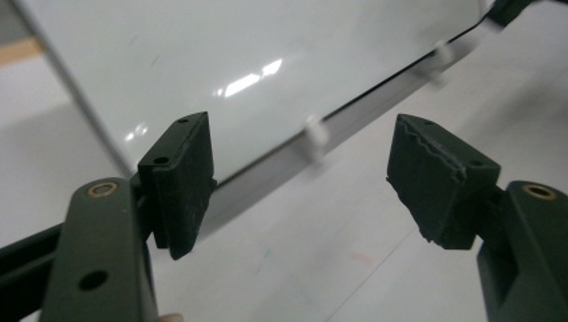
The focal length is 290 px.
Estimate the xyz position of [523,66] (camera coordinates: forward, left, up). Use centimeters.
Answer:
(31.7, -26.3, 10.4)

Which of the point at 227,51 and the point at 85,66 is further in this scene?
the point at 227,51

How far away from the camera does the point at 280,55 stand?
202 mm

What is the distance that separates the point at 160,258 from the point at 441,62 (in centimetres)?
29.2

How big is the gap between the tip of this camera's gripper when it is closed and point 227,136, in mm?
83

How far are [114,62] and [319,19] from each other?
0.145 metres

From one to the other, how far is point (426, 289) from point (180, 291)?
14.1cm

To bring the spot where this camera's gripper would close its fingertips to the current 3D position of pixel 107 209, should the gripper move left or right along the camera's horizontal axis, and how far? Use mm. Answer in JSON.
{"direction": "left", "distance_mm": 46}

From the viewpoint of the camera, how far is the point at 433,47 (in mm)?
277

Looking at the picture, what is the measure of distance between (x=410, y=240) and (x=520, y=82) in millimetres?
239

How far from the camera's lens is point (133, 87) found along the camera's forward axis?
0.522 feet

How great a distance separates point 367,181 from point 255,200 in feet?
0.275

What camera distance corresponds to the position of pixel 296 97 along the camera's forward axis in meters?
0.205

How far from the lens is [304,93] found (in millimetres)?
208

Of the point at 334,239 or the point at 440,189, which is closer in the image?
the point at 440,189

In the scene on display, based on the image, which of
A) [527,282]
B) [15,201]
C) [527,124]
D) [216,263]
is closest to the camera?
[527,282]

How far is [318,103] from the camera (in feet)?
0.696

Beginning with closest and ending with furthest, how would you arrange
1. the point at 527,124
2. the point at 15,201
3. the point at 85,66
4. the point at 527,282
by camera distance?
the point at 527,282, the point at 85,66, the point at 15,201, the point at 527,124

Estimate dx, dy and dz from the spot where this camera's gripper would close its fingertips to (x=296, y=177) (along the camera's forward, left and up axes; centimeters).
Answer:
(10.9, -0.5, -1.7)

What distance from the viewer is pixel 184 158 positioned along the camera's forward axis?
82mm

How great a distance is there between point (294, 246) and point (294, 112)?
3.53 inches

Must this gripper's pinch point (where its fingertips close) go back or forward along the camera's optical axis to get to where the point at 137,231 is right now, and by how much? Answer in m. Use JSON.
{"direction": "back", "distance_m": 0.044}

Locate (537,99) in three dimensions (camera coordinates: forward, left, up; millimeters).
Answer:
(281, -247, 60)

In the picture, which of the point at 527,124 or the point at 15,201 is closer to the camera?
the point at 15,201

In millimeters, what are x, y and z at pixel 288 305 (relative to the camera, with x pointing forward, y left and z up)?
(160, -2, -79)

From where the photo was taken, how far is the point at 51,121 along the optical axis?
0.251 metres

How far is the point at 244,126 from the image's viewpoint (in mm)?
186
